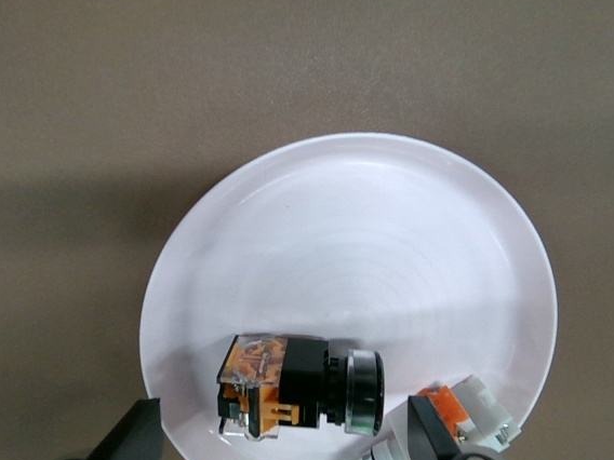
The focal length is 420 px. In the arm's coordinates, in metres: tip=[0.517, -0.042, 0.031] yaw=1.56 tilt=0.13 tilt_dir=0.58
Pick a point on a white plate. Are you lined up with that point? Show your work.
White plate: at (368, 240)
Going straight down, the gripper lands at: (283, 404)
Error right in the picture ≈ 0.039 m
Error up in the picture ≈ 0.057 m
Picture right, in the arm's axes = (cos(yaw), sin(yaw)) = (cos(1.56), sin(1.56)) = (0.011, 1.000)
Picture up, in the arm's axes = (-sin(yaw), cos(yaw)) = (-1.000, 0.011)
Move = error right * picture right + error up * picture up = 0.039 * (0.011, 1.000) + 0.057 * (-1.000, 0.011) = (-0.057, 0.040) m
Target = tip + move = (0.517, -0.042) + (-0.057, 0.040) = (0.460, -0.002) m
Distance to move = sqrt((-0.057)^2 + 0.040^2) = 0.070 m
Lined up (within 0.02 m)? 0.070 >= 0.02, so no
